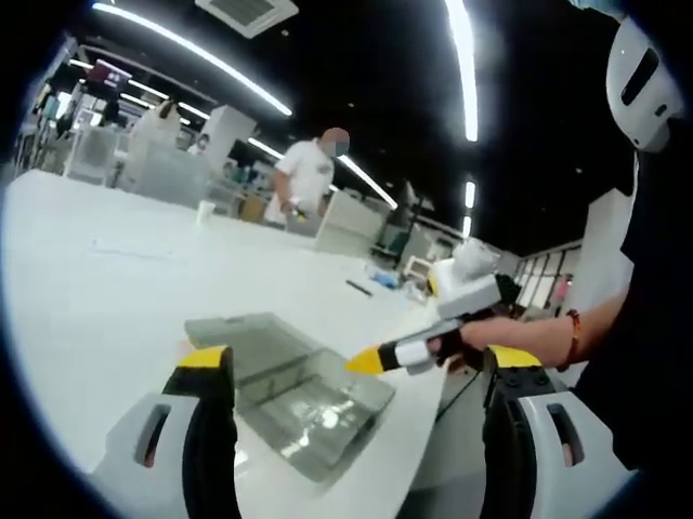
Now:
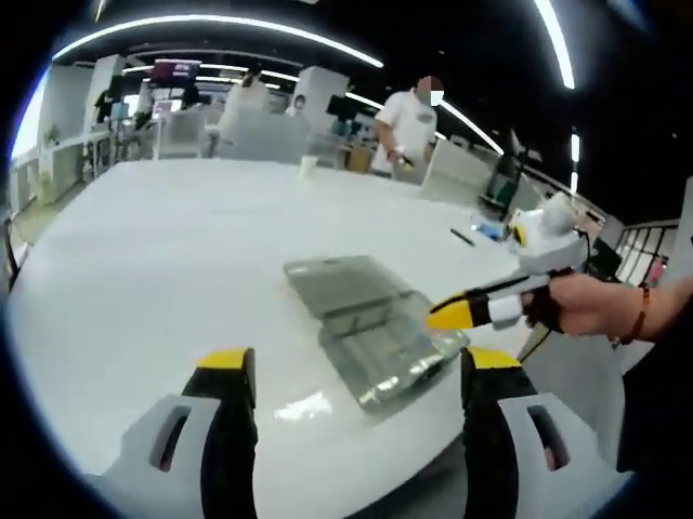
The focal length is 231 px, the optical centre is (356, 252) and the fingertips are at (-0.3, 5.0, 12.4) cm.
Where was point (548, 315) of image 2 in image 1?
[473, 354]
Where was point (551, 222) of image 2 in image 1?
[465, 268]
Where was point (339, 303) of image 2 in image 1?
[252, 367]
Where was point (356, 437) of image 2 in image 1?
[309, 505]
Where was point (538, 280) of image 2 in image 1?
[449, 325]
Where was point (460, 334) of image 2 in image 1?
[383, 386]
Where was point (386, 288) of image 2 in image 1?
[295, 347]
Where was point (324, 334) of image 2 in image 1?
[241, 402]
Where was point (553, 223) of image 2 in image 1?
[467, 269]
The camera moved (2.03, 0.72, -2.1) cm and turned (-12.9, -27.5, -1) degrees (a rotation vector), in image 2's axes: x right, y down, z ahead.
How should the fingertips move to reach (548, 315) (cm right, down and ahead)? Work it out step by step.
In image 1: (473, 354)
Lens distortion: too large to triangulate
Depth by eye ≈ 18.9 cm
Right of the camera ≈ 22.2 cm
Down from the camera ≈ 7.3 cm
Offset = (right, down, depth) - fingertips = (22.2, 7.3, 18.9) - (-0.3, 5.0, 12.4) = (22.5, 2.3, 6.5) cm
Would closing now pinch that exact spot? no
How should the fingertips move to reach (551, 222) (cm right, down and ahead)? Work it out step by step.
In image 1: (465, 268)
Lens distortion: too large to triangulate
Depth by eye ≈ 16.2 cm
Right of the camera ≈ 18.9 cm
Down from the camera ≈ -2.9 cm
Offset = (right, down, depth) - fingertips = (18.9, -2.9, 16.2) - (-0.3, 5.0, 12.4) = (19.2, -7.9, 3.8) cm
Would closing now pinch that exact spot? no
